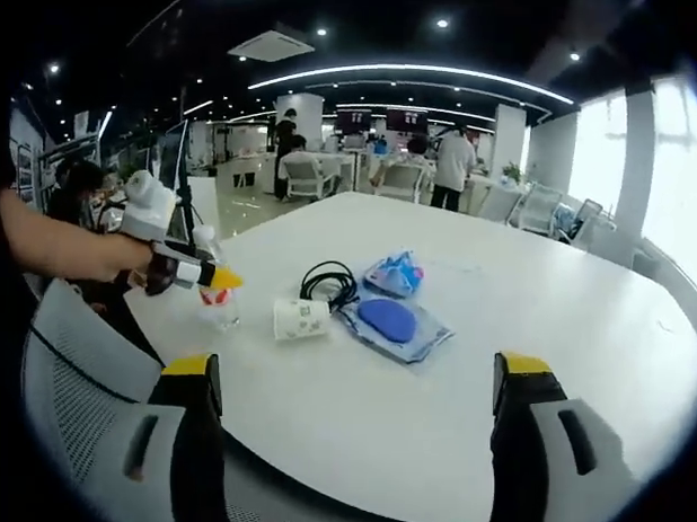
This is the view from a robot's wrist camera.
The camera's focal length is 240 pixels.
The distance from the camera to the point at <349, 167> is 390.1 cm.
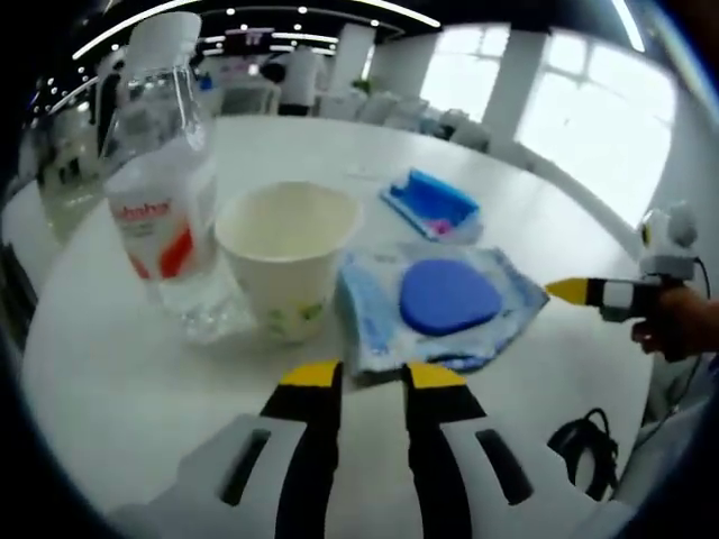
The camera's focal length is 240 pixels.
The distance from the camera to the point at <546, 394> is 14.3 cm.
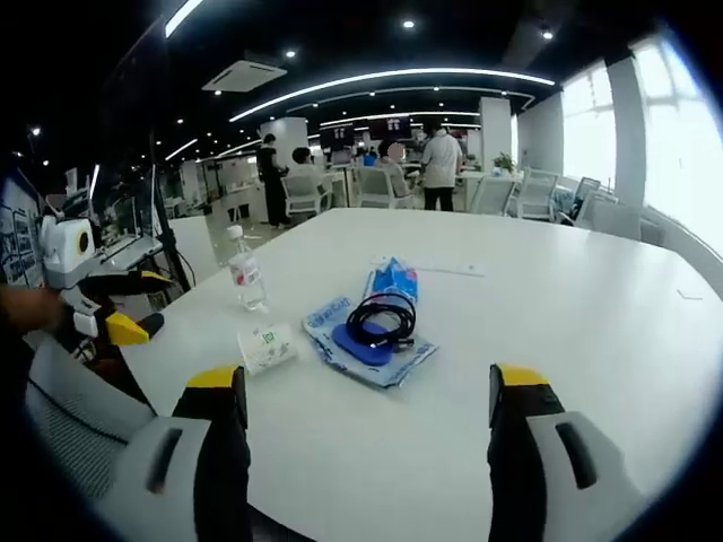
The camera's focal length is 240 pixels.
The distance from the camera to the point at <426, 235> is 78.9 cm.
